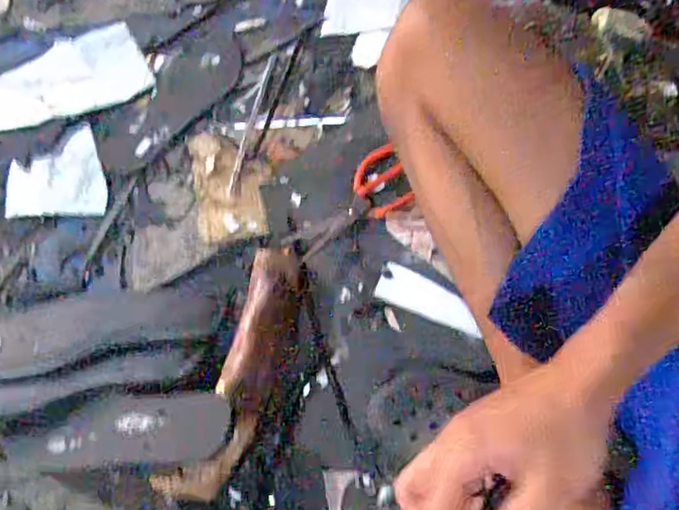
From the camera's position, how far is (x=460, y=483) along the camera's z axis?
28.9cm

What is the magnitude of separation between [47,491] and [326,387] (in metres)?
0.287

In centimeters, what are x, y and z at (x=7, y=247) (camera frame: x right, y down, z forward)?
(-39.6, -0.5, 73.2)

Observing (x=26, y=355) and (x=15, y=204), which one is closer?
(x=26, y=355)

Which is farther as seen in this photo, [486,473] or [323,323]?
[323,323]

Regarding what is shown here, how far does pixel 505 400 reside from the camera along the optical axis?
31.2 cm

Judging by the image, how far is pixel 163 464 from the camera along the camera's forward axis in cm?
55.4

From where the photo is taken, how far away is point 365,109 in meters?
0.777

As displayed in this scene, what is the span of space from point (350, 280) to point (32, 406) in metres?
0.342

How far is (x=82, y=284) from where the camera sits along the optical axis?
683 millimetres

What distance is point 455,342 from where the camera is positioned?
1.934ft

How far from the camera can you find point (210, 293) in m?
0.650

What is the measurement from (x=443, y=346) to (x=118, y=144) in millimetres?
483

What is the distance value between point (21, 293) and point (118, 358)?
7.00 inches

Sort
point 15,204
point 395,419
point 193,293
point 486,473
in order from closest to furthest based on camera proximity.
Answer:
point 486,473
point 395,419
point 193,293
point 15,204

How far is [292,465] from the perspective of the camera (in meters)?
0.555

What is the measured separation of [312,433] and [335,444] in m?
0.025

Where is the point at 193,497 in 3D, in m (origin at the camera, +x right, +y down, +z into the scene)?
(-0.139, 0.236, 0.550)

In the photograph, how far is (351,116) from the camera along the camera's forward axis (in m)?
0.783

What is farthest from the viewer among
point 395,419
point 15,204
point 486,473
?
point 15,204

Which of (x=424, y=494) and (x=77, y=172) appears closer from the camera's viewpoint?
(x=424, y=494)

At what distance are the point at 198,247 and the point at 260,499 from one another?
0.295 metres

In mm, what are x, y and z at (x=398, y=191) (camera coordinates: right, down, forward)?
(70, -70, 669)
